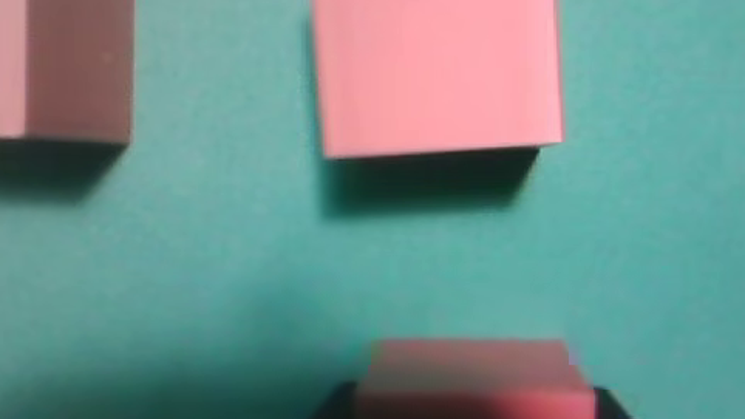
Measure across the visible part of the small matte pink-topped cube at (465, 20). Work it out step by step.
True size ≈ 2.9 cm
Endpoints: (315, 30), (555, 15)
Apparent size = √((555 - 315)² + (30 - 15)²) = 240 px
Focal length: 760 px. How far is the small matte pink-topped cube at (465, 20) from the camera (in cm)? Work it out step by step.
Depth = focal length × true size / apparent size = 760 × 2.9 / 240 = 9.2 cm
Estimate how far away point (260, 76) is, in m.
0.119
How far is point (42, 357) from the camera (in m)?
0.121
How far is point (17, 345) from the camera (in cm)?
12.1
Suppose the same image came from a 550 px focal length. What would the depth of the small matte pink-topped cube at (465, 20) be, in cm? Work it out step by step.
Depth = focal length × true size / apparent size = 550 × 2.9 / 240 = 6.6 cm
